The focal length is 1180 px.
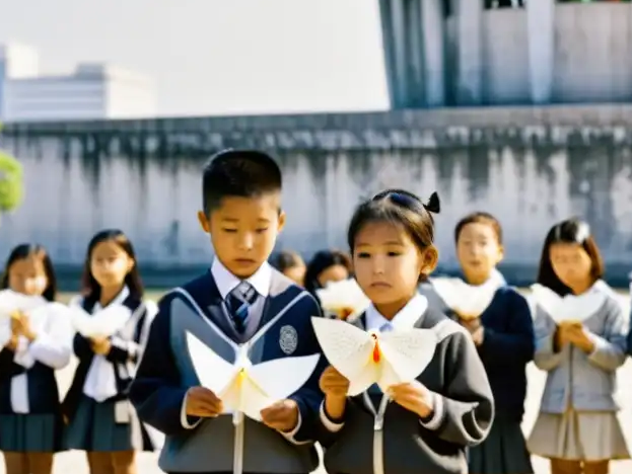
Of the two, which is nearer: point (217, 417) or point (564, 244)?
point (217, 417)

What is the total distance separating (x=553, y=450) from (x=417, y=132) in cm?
1605

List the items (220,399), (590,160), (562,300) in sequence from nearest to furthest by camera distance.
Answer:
(220,399) → (562,300) → (590,160)

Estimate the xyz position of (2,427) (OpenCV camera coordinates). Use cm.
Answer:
(-145, 88, 558)

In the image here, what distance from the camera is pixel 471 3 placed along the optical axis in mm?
23425

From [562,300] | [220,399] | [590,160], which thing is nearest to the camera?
[220,399]

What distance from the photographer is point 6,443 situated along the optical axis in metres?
5.55

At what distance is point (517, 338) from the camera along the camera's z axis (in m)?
5.09

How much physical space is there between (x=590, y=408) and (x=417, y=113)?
16.0m

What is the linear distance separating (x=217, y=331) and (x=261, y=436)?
0.32 meters

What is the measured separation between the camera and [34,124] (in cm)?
2368

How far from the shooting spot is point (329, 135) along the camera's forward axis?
850 inches

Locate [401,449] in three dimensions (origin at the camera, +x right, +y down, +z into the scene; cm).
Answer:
(24, 59, 331)

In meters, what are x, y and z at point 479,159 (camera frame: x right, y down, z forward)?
(2.92, -1.38, 20.92)

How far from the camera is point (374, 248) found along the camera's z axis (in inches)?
130

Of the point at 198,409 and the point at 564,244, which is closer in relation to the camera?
the point at 198,409

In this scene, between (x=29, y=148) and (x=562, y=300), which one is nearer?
(x=562, y=300)

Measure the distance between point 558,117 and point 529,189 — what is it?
138 centimetres

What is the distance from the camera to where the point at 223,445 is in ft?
11.0

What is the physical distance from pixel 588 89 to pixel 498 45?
2.03 meters

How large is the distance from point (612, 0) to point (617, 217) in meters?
4.92

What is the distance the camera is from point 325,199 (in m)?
21.8

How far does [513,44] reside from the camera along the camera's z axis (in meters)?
23.4
